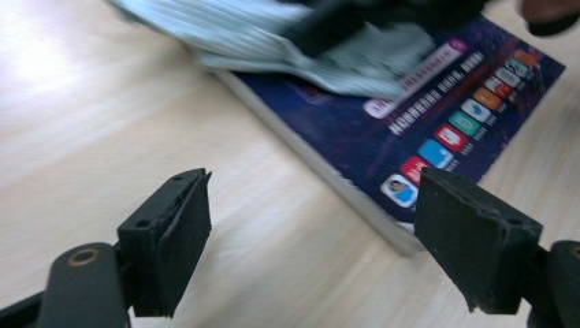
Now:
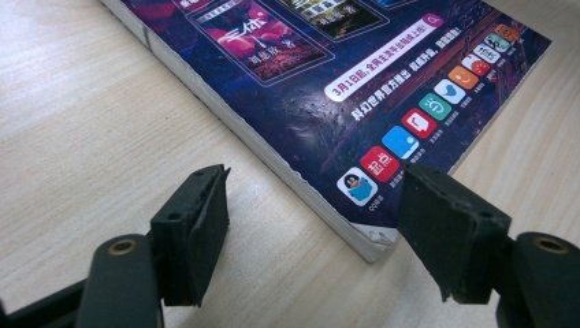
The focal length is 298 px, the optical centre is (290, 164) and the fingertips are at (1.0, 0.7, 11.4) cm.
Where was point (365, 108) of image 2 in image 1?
[402, 123]
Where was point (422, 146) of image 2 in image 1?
[455, 158]
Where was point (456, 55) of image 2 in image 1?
[480, 78]
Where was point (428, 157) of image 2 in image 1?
[461, 167]
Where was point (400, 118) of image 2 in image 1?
[433, 132]
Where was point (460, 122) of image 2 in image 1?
[487, 137]
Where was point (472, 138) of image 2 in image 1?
[499, 151]
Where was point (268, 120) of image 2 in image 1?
[318, 134]
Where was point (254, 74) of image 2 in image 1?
[304, 93]
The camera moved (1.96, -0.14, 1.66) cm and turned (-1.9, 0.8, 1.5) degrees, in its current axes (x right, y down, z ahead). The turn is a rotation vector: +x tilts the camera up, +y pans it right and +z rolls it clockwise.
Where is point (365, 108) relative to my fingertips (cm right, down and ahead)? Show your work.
Match in image 1: (402, 123)
Lens distortion: small
With the camera's turn undone = (402, 123) rotated by (1.9, -0.8, -1.5) degrees = (397, 110)
Shift in x = 397 − 365 = 32 px
Pixels from centre = 397 − 290 = 107 px
Depth = (focal length × move right − pixels from centre × move ahead) ÷ shift = (298 × 1.96 − 107 × 1.66) ÷ 32 = (584.08 − 177.62) ÷ 32 = 406.46 ÷ 32 = 12.7 cm
Right of the camera = (x − centre x) × depth ÷ focal length = (365 − 290) × 12.7 ÷ 298 = 3.2 cm
Down from the camera = (y − centre y) × depth ÷ focal length = (108 − 164) × 12.7 ÷ 298 = -2.4 cm
From the fingertips = (right, down, depth) − fingertips = (3.2, -2.4, 12.7) − (1.0, 0.7, 11.4) = (2.2, -3.1, 1.3) cm
Between the fingers? no
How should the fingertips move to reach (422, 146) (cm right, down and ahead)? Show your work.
Match in image 1: (455, 158)
Lens distortion: small
With the camera's turn undone = (455, 158) rotated by (1.9, -0.8, -1.5) degrees = (449, 144)
Shift in x = 449 − 422 = 27 px
Pixels from centre = 449 − 290 = 159 px
Depth = (focal length × move right − pixels from centre × move ahead) ÷ shift = (298 × 1.96 − 159 × 1.66) ÷ 27 = (584.08 − 263.94) ÷ 27 = 320.14 ÷ 27 = 11.9 cm
Right of the camera = (x − centre x) × depth ÷ focal length = (422 − 290) × 11.9 ÷ 298 = 5.3 cm
Down from the camera = (y − centre y) × depth ÷ focal length = (146 − 164) × 11.9 ÷ 298 = -0.7 cm
From the fingertips = (right, down, depth) − fingertips = (5.3, -0.7, 11.9) − (1.0, 0.7, 11.4) = (4.3, -1.4, 0.5) cm
Between the fingers? maybe
